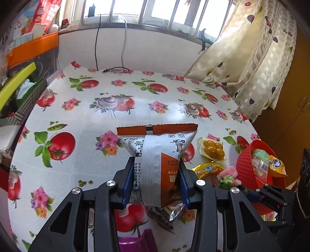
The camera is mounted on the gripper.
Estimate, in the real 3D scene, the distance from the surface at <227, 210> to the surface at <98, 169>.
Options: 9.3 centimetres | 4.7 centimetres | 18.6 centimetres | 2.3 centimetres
18.6 centimetres

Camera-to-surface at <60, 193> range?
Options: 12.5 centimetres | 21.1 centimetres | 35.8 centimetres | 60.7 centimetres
12.5 centimetres

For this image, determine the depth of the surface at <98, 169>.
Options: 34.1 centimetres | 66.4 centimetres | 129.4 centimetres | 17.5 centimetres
17.5 centimetres

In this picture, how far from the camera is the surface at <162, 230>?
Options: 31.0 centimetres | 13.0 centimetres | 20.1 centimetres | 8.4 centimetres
13.0 centimetres

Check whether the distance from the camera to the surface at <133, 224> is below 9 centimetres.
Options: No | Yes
No

